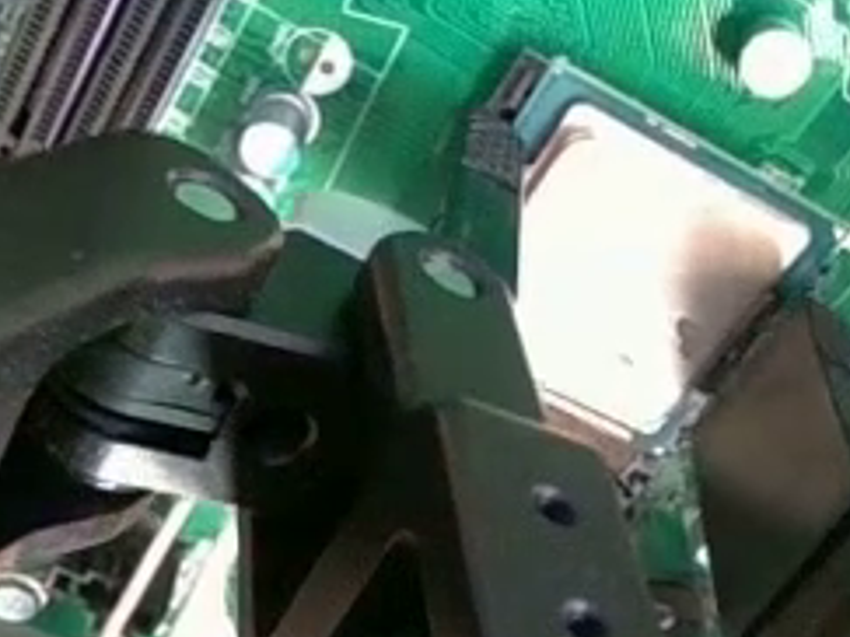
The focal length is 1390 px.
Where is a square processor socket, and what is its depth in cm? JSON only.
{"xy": [652, 253], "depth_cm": 15.3}
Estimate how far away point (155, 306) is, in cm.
10.2
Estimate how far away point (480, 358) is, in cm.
10.7
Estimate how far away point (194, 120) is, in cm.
14.8
